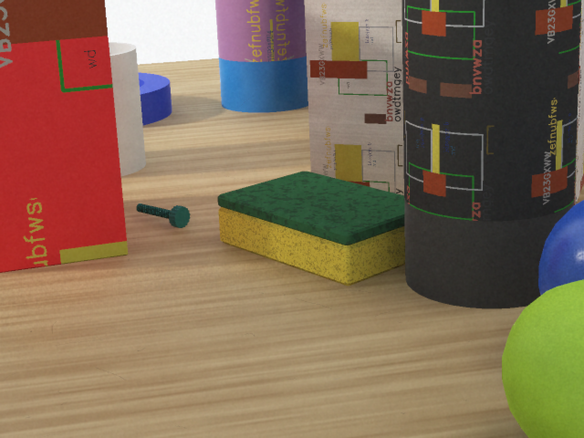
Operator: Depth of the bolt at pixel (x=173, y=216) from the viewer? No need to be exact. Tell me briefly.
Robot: The depth of the bolt at pixel (x=173, y=216) is 61 cm.
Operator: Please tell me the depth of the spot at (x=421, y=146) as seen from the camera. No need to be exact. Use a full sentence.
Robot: The camera's distance to the spot at (x=421, y=146) comes out to 49 cm.
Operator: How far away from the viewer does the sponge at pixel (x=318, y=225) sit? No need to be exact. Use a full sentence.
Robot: The sponge at pixel (x=318, y=225) lies at roughly 53 cm from the camera.
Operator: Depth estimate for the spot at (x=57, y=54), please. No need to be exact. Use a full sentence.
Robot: Looking through the camera, the spot at (x=57, y=54) is about 54 cm away.
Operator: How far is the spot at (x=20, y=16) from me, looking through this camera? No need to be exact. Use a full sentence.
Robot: The spot at (x=20, y=16) has a depth from the camera of 53 cm.
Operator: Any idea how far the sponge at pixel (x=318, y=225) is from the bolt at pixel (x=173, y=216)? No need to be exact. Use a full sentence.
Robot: The bolt at pixel (x=173, y=216) lies at a distance from the sponge at pixel (x=318, y=225) of about 11 cm.
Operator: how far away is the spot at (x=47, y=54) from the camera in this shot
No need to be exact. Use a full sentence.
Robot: Looking through the camera, the spot at (x=47, y=54) is about 54 cm away.
